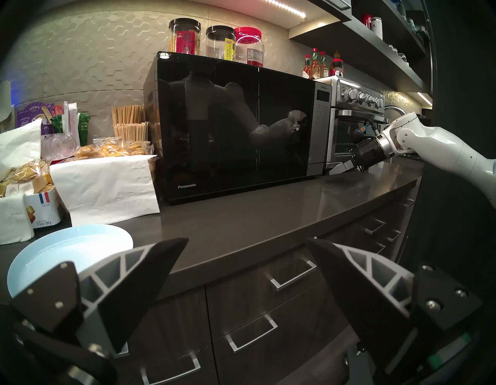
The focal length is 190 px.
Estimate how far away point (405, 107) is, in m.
1.880
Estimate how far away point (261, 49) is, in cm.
65.6
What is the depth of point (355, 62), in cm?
107.4
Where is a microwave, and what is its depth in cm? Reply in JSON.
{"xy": [231, 126], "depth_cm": 42.2}
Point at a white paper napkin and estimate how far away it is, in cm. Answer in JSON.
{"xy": [100, 190], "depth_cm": 30.5}
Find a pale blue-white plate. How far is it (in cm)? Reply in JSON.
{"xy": [85, 245], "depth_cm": 25.9}
